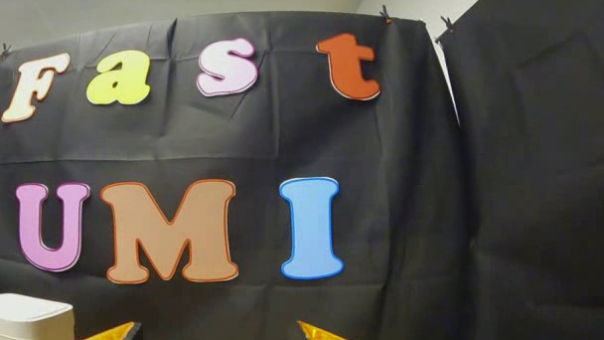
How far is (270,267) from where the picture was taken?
0.784m

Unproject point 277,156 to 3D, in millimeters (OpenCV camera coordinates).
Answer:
(-62, -42, 864)

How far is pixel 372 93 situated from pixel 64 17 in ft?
7.308

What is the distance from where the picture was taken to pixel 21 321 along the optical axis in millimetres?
318

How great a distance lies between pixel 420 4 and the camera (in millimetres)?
1292

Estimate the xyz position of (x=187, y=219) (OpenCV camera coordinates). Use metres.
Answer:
(-0.288, 0.139, 0.785)

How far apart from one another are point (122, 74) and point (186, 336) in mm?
946

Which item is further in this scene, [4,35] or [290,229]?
[4,35]

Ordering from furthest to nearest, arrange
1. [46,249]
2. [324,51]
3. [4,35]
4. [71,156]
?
[4,35] > [324,51] > [71,156] > [46,249]

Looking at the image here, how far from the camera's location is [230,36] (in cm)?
99.7

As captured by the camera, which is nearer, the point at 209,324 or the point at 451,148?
the point at 209,324

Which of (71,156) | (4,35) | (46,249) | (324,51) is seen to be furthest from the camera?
(4,35)

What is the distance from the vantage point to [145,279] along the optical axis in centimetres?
72.7

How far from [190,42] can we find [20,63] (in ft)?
2.562

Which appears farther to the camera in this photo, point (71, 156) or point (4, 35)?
point (4, 35)

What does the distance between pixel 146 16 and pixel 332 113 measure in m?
1.941

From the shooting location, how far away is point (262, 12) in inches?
41.15

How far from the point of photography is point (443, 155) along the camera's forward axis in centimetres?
89.3

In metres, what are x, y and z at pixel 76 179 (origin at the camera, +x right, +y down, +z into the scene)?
(-0.641, 0.014, 0.784)

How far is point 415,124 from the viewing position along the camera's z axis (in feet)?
2.986

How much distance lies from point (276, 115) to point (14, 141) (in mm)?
889

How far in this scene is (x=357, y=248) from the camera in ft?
2.668

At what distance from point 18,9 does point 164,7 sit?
109.8cm
